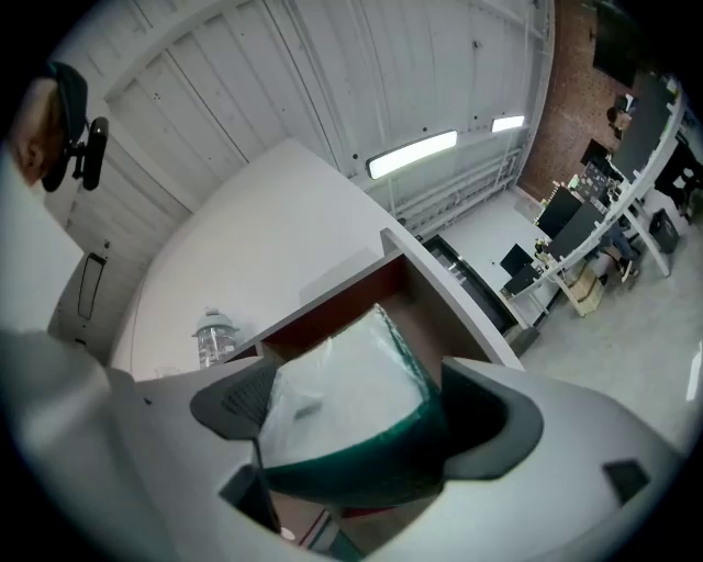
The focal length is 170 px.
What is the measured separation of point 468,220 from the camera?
10.549 feet

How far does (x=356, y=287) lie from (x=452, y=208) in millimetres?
3828

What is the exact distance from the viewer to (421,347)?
0.27 m

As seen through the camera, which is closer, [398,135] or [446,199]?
[398,135]

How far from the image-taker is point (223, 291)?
0.46 metres

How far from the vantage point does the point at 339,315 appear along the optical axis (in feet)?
0.89

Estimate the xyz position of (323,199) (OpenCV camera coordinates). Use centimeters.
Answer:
(-10.6, -27.0, 52.2)

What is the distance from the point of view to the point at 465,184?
2.48 metres

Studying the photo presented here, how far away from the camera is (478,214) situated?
10.452 feet

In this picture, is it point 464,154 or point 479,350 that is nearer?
point 479,350

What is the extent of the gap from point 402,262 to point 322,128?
5.441 feet

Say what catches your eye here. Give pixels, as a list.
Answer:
- pack [336, 384]

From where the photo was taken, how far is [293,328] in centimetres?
23.0

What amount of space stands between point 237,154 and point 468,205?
12.980 feet

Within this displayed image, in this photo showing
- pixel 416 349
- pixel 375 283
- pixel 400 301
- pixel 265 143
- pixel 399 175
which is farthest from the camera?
pixel 399 175

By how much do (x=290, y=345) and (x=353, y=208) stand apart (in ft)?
1.29

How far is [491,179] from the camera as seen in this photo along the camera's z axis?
2.80 meters

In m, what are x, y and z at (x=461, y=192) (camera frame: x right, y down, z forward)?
(2.117, -1.715, 2.733)
